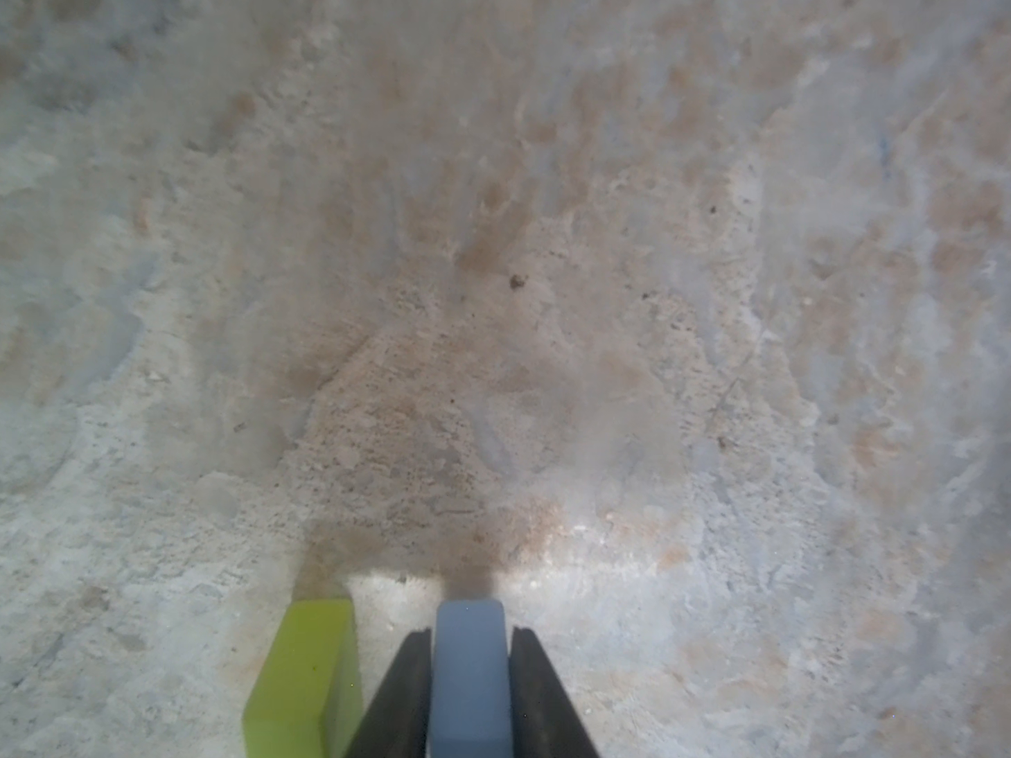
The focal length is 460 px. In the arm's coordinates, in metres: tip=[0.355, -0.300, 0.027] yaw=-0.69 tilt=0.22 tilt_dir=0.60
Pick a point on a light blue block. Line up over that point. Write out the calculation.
Light blue block: at (470, 680)
Spot straight below the gripper: (467, 657)
Gap right in the image ≈ 0.000 m
Gap up in the image ≈ 0.004 m
Image right, in the arm's axes = (cos(yaw), sin(yaw)) = (cos(-0.69), sin(-0.69)) = (0.771, -0.637)
Image up, in the arm's axes = (-sin(yaw), cos(yaw)) = (0.637, 0.771)
Move = gap right * image right + gap up * image up = 0.000 * (0.771, -0.637) + 0.004 * (0.637, 0.771) = (0.003, 0.003) m
New position = tip + move = (0.355, -0.300) + (0.003, 0.003) = (0.358, -0.297) m
Length of the move = sqrt(0.003^2 + 0.003^2) = 0.004 m
Already lined up (within 0.02 m)? 0.004 < 0.02, so yes
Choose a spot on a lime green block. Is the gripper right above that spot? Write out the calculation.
Lime green block: at (304, 686)
Spot straight below the gripper: (467, 657)
Gap right in the image ≈ -0.031 m
Gap up in the image ≈ -0.001 m
Image right, in the arm's axes = (cos(yaw), sin(yaw)) = (cos(-0.69), sin(-0.69)) = (0.771, -0.637)
Image up, in the arm's axes = (-sin(yaw), cos(yaw)) = (0.637, 0.771)
Move = gap right * image right + gap up * image up = -0.031 * (0.771, -0.637) + (-0.001) * (0.637, 0.771) = (-0.025, 0.019) m
New position = tip + move = (0.355, -0.300) + (-0.025, 0.019) = (0.330, -0.281) m
Length of the move = sqrt((-0.025)^2 + 0.019^2) = 0.031 m
Lined up (within 0.02 m)? 0.031 >= 0.02, so no
